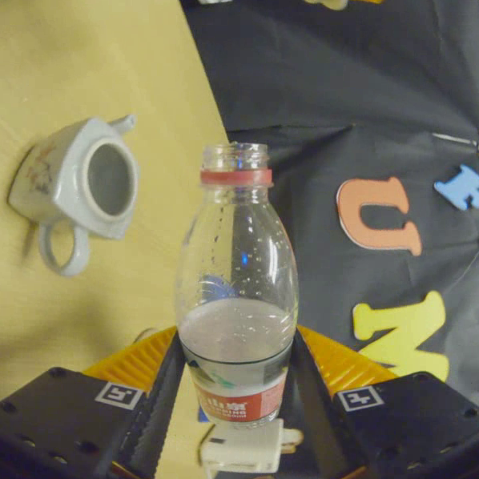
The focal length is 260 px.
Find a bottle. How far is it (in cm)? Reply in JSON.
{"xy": [238, 271], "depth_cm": 10.3}
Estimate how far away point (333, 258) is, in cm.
71.8
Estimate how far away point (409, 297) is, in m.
0.615
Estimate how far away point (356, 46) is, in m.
0.759
